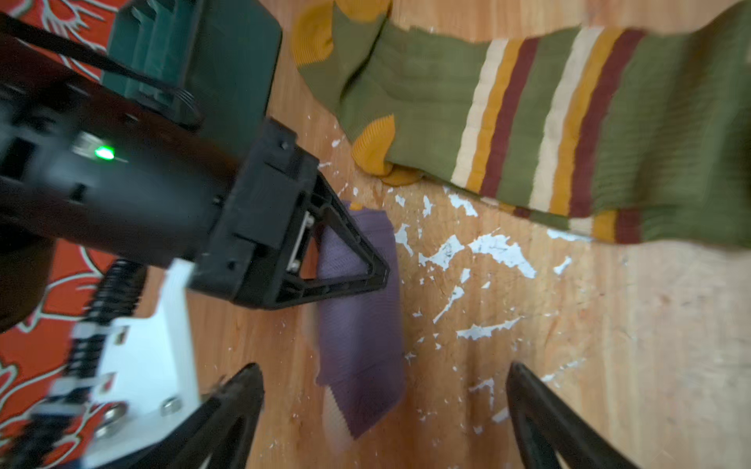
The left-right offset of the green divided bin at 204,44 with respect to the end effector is one hundred fifty-four millimetres left.
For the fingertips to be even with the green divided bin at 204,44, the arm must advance two hundred nineteen millimetres.
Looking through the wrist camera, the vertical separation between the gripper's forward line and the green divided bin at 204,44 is one hundred eighteen millimetres up.
